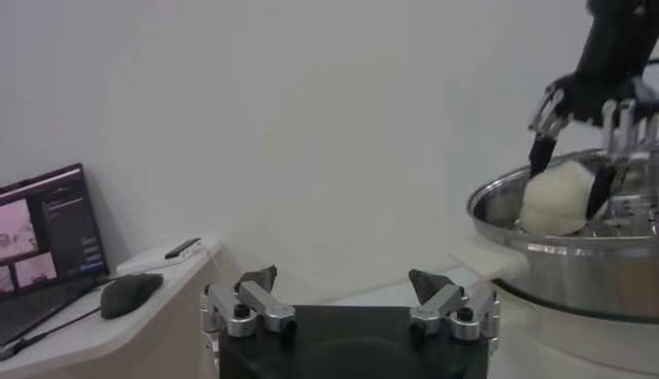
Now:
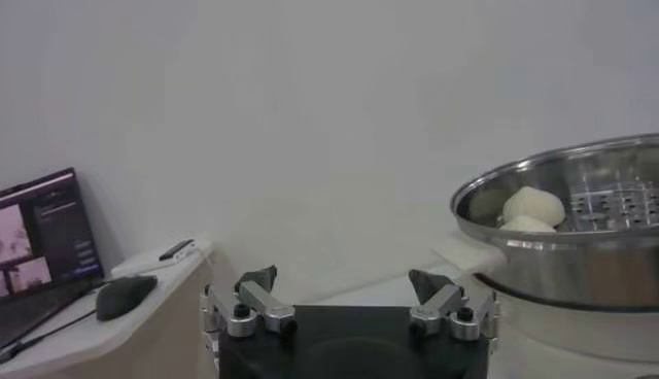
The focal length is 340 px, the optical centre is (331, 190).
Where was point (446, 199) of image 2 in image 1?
[462, 202]
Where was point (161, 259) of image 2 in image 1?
[167, 257]
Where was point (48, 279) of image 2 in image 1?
[54, 275]
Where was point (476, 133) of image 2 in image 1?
[490, 135]
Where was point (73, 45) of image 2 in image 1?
[84, 40]
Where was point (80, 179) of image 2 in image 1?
[88, 175]
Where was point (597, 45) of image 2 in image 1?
hidden
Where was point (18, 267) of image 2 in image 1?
[23, 262]
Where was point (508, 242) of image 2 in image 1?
[528, 246]
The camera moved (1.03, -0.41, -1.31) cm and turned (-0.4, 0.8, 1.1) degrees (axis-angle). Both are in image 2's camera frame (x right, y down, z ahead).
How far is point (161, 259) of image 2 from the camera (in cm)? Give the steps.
Same point in image 1: (167, 257)
Lens distortion: small
Corrected for the turn = (167, 257) rotated by (0.4, -0.8, -1.1) degrees = (163, 258)
Disparity in x = 163 - 161 = 2 px, too small to triangulate
Depth: about 67.4 cm
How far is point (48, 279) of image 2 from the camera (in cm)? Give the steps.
Same point in image 1: (54, 275)
Lens distortion: small
Corrected for the turn = (54, 275) rotated by (0.4, -0.8, -1.1) degrees = (48, 279)
Disparity in x = 48 - 48 = 0 px, too small to triangulate
Depth: about 75.1 cm
